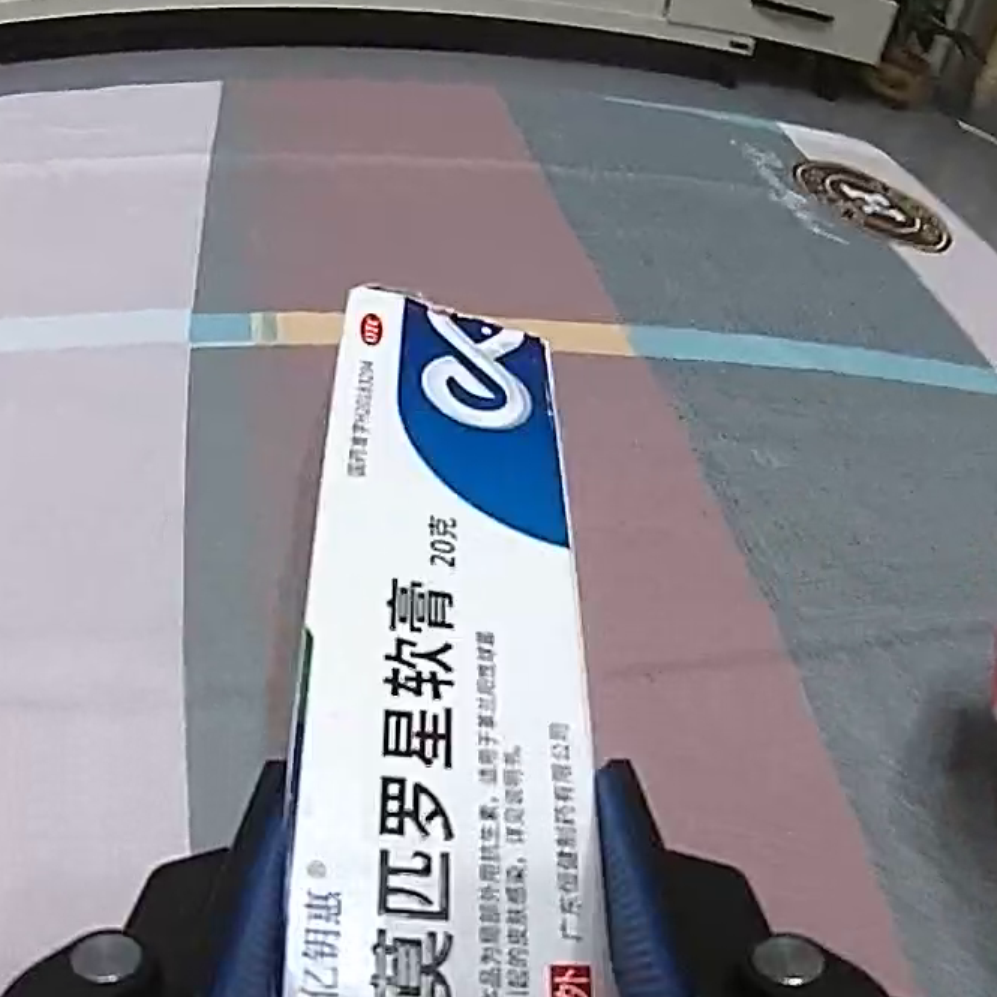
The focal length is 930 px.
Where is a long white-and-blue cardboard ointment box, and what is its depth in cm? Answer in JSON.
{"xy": [444, 937], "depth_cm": 10.0}
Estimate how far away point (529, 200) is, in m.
0.312
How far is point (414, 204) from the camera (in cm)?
29.7
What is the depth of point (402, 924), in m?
0.100
